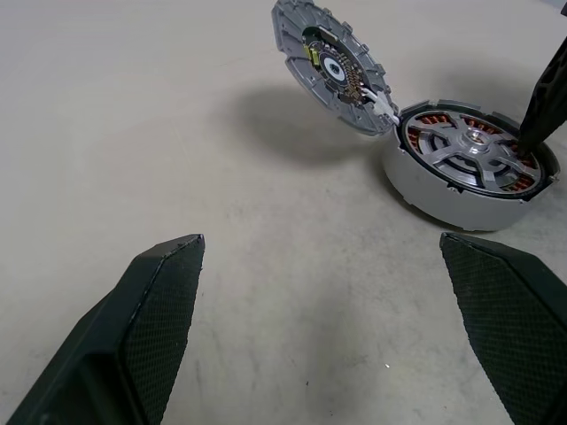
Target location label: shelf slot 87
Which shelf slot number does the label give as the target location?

The label gives shelf slot 87.

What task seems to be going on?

Someone or something seems to be opening up or putting together a round electric motor.

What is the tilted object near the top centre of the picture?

A round grey cover with a circuit board

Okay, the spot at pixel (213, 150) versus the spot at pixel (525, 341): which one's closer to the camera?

the spot at pixel (525, 341)

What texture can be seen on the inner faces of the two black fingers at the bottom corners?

They have a fine, grid-like texture of small bumps.

